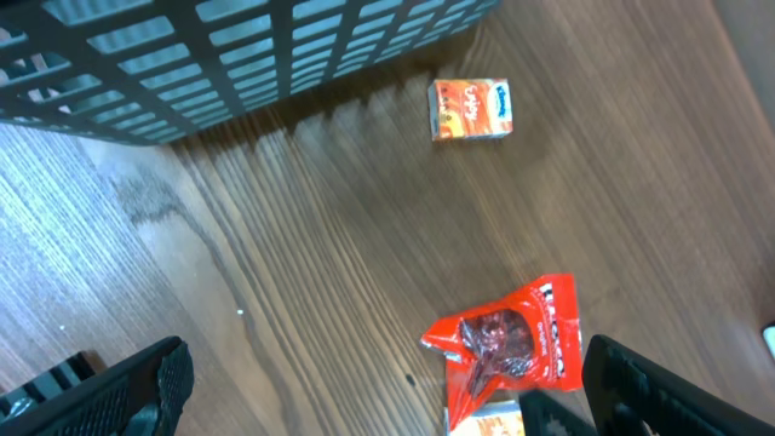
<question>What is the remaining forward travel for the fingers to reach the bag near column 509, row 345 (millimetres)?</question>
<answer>Roughly 188 millimetres.</answer>
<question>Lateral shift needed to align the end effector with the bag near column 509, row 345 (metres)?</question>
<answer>Just about 0.107 metres right.</answer>
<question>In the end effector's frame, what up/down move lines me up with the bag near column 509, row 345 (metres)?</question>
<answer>Move 0.177 metres down.</answer>
